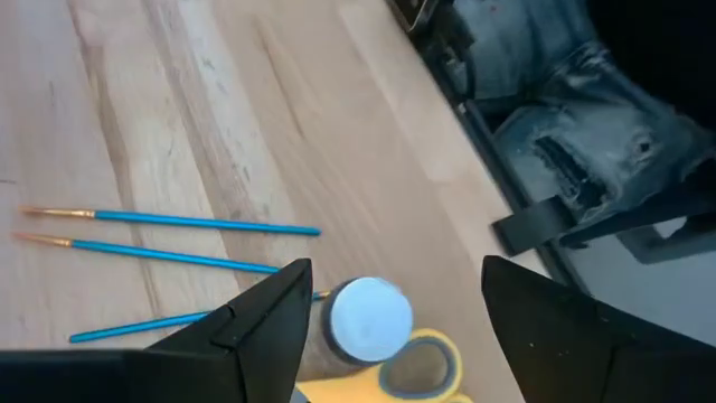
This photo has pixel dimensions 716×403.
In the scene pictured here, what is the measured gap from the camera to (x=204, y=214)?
0.22m

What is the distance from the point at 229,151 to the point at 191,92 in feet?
0.18

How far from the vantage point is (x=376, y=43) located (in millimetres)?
287

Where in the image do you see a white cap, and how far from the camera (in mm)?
(366, 318), 120 mm

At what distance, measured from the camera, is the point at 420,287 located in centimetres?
22.5

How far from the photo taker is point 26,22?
25.0 centimetres

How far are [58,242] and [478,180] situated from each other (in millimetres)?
264

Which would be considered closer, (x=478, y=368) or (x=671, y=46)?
(x=478, y=368)

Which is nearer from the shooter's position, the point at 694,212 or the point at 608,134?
the point at 608,134

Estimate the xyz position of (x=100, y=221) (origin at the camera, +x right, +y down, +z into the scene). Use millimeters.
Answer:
(-154, 9, 212)

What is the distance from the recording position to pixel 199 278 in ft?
0.69

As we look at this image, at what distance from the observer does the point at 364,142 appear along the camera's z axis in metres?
0.26

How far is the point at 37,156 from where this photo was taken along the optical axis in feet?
0.72

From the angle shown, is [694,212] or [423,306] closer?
[423,306]

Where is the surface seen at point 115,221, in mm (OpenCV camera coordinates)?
(-146, 9, 213)

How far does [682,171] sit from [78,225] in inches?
28.11

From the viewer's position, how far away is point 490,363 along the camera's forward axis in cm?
21.5

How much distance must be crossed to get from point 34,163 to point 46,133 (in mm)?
21
